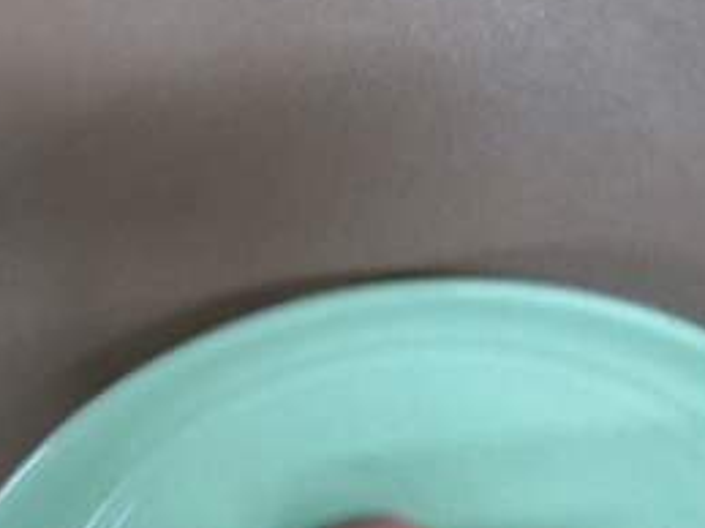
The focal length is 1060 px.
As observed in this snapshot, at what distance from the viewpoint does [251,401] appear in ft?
0.621

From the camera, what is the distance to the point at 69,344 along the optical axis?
19.7cm

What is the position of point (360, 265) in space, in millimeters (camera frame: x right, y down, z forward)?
(2, 0, 195)

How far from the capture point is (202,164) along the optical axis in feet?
0.629

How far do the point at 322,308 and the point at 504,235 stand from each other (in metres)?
0.044

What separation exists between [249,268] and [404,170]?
3.4 cm

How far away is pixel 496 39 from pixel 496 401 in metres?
0.065

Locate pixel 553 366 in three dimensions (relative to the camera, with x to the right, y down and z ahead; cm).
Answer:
(3.6, 1.8, 18.9)

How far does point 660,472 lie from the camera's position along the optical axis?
0.640ft

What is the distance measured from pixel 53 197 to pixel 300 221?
0.045 meters

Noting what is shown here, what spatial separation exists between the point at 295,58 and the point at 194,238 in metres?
0.037

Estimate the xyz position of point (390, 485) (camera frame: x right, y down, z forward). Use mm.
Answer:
(7, 42, 197)

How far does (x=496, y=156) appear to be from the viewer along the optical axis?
193 millimetres

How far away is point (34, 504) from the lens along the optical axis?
17.8 cm

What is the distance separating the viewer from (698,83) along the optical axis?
0.628 feet

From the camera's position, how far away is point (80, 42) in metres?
0.188

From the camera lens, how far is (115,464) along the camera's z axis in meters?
0.185

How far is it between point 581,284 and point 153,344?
3.18 inches
